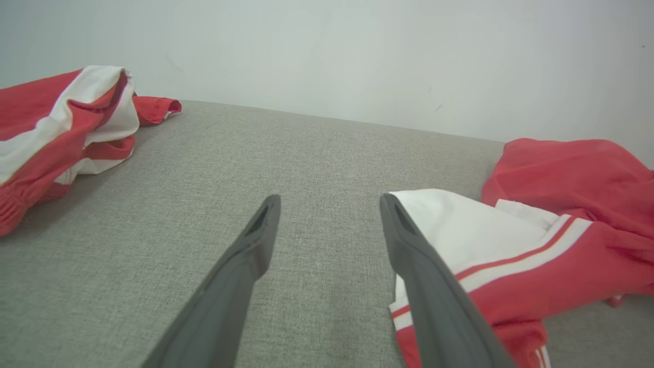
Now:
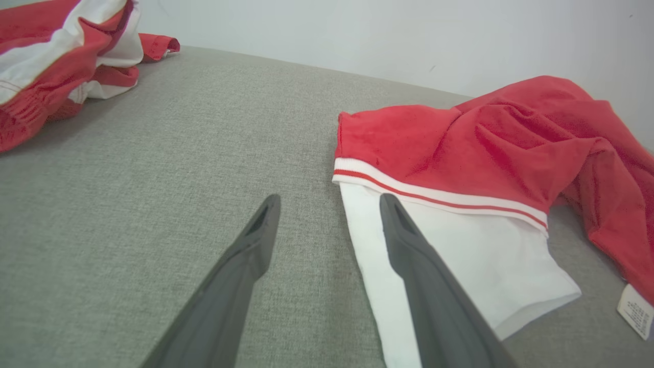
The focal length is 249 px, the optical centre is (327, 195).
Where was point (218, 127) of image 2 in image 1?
[208, 206]
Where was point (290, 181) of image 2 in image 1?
[280, 275]
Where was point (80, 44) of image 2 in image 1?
[67, 128]
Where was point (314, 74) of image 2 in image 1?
[315, 130]
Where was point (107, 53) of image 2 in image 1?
[99, 128]
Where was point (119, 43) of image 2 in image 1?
[111, 118]
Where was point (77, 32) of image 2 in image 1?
[64, 116]
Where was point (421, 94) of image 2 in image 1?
[426, 147]
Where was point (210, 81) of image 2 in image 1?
[206, 146]
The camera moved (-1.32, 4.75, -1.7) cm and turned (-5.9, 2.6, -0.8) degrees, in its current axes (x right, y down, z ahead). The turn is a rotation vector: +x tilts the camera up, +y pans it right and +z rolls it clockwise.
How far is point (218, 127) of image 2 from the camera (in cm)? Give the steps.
Match in image 1: (208, 206)
Lens distortion: small
Corrected for the turn = (208, 206) rotated by (5.9, -2.6, 0.8) degrees = (194, 179)
Disparity in y = 179 − 127 = 52 px
Pixels from centre = 179 − 195 = -16 px
Depth = (focal length × move down − pixels from centre × move ahead) / disparity = (249 × 4.75 − (-16) × (-1.7)) / 52 = (1182.75 − 27.2) / 52 = 1155.55 / 52 = 22.2 cm
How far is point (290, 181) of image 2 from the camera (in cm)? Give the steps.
Match in image 1: (280, 275)
Lens distortion: small
Corrected for the turn = (280, 275) rotated by (5.9, -2.6, 0.8) degrees = (269, 247)
Disparity in y = 247 − 181 = 66 px
Pixels from centre = 247 − 195 = 52 px
Depth = (focal length × move down − pixels from centre × move ahead) / disparity = (249 × 4.75 − 52 × (-1.7)) / 66 = (1182.75 − (-88.4)) / 66 = 1271.15 / 66 = 19.3 cm
